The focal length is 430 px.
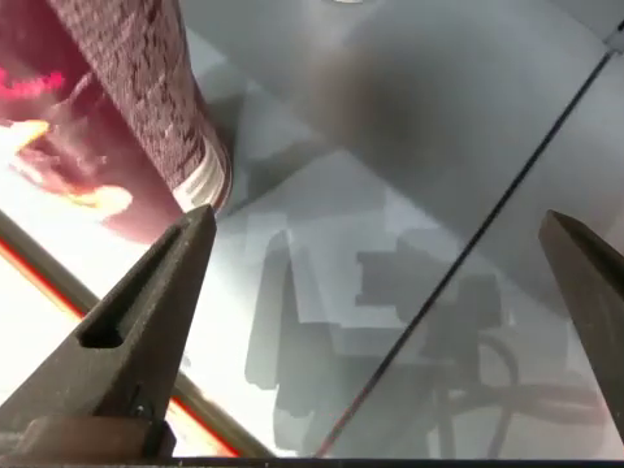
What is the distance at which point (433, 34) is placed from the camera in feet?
0.805

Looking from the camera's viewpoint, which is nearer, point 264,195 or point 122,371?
point 122,371

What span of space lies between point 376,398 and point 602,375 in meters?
0.120

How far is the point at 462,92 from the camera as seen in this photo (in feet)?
0.780

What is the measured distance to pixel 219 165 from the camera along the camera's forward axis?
0.183m

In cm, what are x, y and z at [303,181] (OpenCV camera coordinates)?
(-0.4, -2.7, 22.1)

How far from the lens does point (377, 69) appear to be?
24.0 centimetres

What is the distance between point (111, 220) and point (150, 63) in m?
0.075

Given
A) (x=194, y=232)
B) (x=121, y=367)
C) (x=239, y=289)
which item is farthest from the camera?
(x=239, y=289)

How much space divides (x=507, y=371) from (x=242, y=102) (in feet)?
0.636

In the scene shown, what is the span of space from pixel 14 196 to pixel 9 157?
106 millimetres

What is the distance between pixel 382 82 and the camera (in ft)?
0.781

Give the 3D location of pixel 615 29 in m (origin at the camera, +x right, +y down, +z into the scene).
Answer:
(0.186, -0.126, 0.241)

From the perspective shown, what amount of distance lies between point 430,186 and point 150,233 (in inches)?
5.48

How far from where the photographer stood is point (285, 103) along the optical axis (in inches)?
9.16

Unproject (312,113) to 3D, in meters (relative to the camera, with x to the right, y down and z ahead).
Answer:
(0.001, -0.066, 0.232)

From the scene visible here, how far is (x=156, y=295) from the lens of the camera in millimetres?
88

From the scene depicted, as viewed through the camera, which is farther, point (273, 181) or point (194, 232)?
point (273, 181)

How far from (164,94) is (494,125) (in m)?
0.186

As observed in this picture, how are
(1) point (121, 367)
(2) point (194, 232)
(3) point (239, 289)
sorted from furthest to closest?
(3) point (239, 289)
(2) point (194, 232)
(1) point (121, 367)

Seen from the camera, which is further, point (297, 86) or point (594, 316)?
point (297, 86)

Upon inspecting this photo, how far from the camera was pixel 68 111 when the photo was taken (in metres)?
0.101

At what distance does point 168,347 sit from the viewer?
9.3 cm
